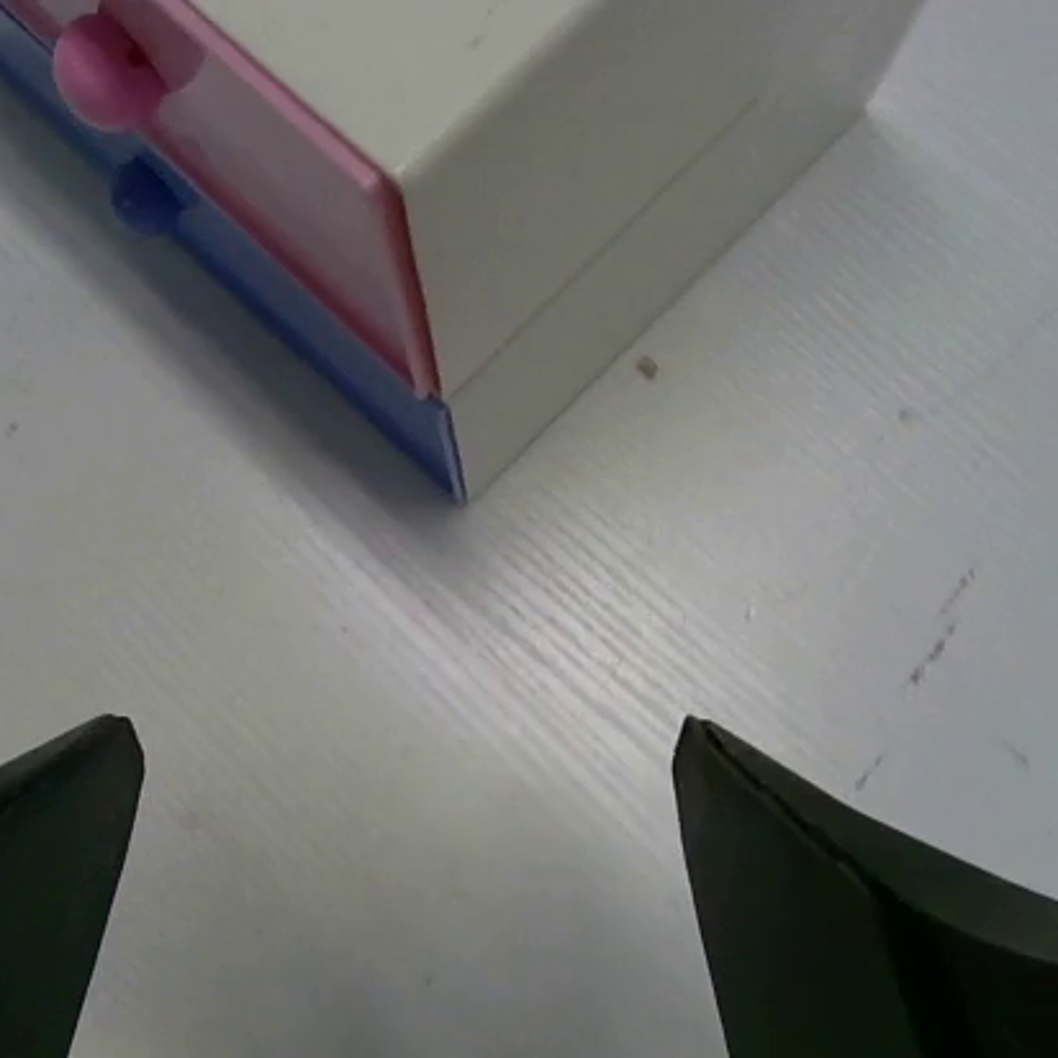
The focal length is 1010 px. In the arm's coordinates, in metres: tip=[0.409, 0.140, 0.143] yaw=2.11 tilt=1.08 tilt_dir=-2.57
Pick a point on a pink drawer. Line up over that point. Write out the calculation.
Pink drawer: pixel (306, 193)
Going straight down, the gripper lands at: (451, 781)
Offset right in the image ≈ -0.015 m
Offset up in the image ≈ 0.084 m
Image right, in the arm's axes = (cos(yaw), sin(yaw)) = (cos(2.11), sin(2.11)) = (-0.513, 0.858)
Image up, in the arm's axes = (-sin(yaw), cos(yaw)) = (-0.858, -0.513)
Move = offset right × image right + offset up × image up = -0.015 × (-0.513, 0.858) + 0.084 × (-0.858, -0.513) = (-0.064, -0.056) m
Target = tip + move = (0.409, 0.140) + (-0.064, -0.056) = (0.345, 0.084) m
Length of the move = √((-0.064)² + (-0.056)²) = 0.085 m
Lined up before moving (within 0.02 m)? 0.085 ≥ 0.02, so no
